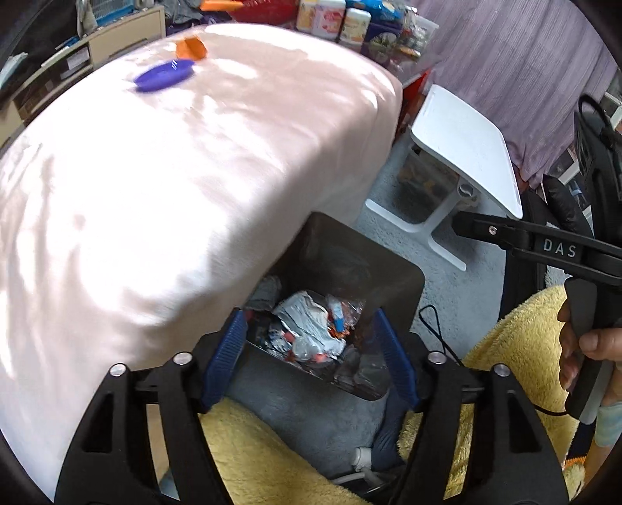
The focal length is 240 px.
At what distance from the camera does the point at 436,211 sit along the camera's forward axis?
0.547 metres

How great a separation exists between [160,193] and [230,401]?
0.368 meters

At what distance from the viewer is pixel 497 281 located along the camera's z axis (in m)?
0.629

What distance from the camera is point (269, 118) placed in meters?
0.166

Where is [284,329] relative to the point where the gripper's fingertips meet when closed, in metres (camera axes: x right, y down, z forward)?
(-0.052, 0.120, 0.317)

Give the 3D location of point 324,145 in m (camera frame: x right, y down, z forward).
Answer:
(0.010, -0.079, 0.169)

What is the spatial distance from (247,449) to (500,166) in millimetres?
831

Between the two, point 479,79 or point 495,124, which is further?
point 495,124

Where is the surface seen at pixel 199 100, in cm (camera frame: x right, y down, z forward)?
(-10.3, -13.7, 17.0)

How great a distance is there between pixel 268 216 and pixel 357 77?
0.224 m

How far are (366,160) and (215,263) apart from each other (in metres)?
0.236

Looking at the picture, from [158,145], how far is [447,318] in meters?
0.673

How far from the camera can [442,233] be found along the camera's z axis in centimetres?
66.2

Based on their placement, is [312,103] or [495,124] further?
[495,124]

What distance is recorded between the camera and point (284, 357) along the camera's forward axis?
1.411ft

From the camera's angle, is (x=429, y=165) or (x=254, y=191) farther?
(x=429, y=165)

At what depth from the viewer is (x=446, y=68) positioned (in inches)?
40.68

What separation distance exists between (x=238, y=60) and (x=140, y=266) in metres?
0.281

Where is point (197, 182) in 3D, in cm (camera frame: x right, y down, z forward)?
(-6.8, -4.1, 12.8)

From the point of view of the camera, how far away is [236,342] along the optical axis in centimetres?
9.5

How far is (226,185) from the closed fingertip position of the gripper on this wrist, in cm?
8.8

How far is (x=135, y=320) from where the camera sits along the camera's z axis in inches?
3.49

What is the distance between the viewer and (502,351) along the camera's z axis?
0.228 m

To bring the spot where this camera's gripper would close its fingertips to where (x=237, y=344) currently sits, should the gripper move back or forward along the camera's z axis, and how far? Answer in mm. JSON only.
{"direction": "back", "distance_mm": 34}

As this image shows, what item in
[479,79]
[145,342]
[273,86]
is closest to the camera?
[145,342]

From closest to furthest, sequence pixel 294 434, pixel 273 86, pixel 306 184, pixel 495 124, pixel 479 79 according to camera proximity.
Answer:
1. pixel 306 184
2. pixel 273 86
3. pixel 294 434
4. pixel 479 79
5. pixel 495 124

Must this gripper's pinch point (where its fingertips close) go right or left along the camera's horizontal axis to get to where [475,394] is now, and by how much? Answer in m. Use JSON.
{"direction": "right", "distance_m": 0.057}
